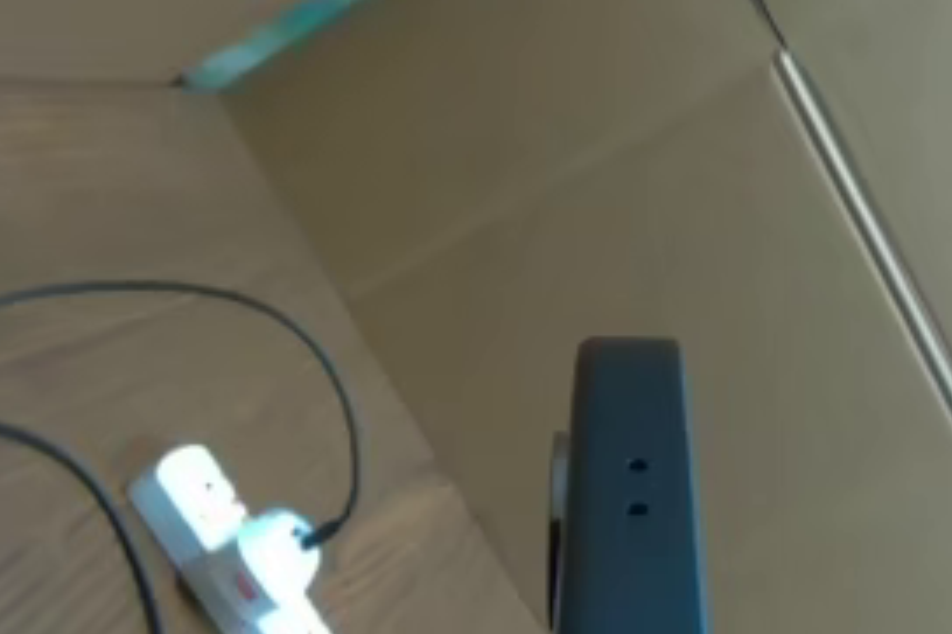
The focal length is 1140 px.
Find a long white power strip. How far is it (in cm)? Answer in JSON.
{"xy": [246, 562], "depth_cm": 62.5}
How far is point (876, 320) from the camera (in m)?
0.956
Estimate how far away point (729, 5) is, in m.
0.911
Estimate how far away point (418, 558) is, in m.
0.916
